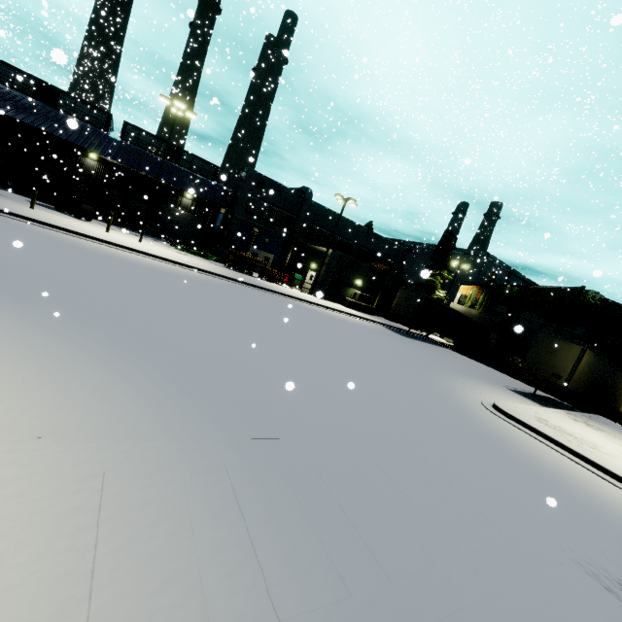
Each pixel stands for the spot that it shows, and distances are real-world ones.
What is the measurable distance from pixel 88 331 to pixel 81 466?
4100mm

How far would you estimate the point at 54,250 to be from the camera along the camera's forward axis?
12453 mm

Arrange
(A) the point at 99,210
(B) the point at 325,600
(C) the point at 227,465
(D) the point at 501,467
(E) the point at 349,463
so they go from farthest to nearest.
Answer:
(A) the point at 99,210
(D) the point at 501,467
(E) the point at 349,463
(C) the point at 227,465
(B) the point at 325,600

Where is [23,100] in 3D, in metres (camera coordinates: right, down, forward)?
(-25.58, -18.74, 27.70)

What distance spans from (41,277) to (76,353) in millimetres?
4969

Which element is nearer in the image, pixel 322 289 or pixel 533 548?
pixel 533 548

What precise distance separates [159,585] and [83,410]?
105 inches

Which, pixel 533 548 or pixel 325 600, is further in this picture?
pixel 533 548

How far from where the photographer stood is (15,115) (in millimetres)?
24672

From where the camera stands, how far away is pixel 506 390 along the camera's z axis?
19438mm

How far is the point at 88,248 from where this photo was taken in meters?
15.3

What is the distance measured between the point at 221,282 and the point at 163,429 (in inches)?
646

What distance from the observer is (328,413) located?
696 cm

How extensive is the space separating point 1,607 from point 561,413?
847 inches

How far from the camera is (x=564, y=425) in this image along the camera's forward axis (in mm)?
13906

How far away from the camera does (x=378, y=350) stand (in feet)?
55.1

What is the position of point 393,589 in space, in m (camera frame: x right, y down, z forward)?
(0.88, 2.98, 3.33)

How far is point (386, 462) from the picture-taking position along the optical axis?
5.84 meters

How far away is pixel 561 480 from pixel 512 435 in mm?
2344

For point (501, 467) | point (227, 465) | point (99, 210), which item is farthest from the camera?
point (99, 210)

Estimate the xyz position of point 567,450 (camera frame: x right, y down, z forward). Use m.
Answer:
(8.70, 4.74, 10.57)

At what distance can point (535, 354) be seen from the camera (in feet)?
63.2
